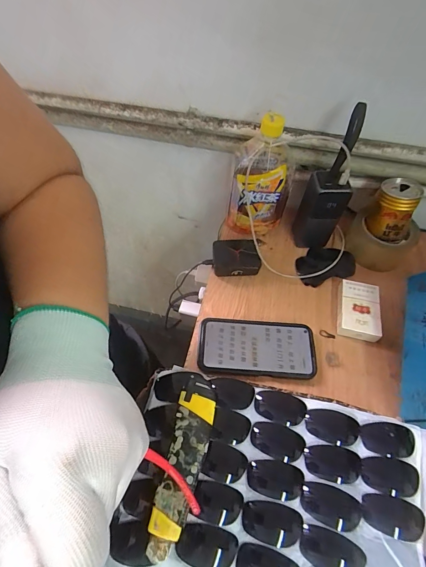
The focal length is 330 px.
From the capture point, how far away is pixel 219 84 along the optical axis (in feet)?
1.74

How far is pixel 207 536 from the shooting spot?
0.32 meters

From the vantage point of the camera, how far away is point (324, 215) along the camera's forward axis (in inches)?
20.76

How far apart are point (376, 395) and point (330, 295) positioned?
6.30 inches

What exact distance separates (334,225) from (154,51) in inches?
15.44

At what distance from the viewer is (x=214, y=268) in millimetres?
544

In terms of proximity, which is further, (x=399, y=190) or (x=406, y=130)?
(x=406, y=130)

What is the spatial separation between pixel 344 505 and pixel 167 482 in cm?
18.4

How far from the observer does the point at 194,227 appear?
2.546 feet

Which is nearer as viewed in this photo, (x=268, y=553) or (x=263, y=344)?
(x=268, y=553)

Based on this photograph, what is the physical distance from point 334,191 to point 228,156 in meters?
0.20

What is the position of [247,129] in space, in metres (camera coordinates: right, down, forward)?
(0.054, -0.244, 0.526)

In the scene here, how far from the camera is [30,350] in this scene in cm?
18.3

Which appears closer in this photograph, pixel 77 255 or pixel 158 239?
pixel 77 255

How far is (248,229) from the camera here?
578mm

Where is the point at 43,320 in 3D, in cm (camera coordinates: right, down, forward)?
(-10.4, 2.3, 19.8)

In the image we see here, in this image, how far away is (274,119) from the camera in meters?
0.45

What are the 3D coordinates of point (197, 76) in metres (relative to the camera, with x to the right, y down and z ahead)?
(-0.026, -0.330, 0.526)

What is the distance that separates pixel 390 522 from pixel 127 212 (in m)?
0.72

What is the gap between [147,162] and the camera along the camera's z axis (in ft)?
2.11

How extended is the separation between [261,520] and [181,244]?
0.63 meters

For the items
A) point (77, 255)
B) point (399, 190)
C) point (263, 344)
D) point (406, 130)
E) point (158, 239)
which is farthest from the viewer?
point (158, 239)

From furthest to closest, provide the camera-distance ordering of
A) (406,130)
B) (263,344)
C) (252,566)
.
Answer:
(406,130) → (263,344) → (252,566)
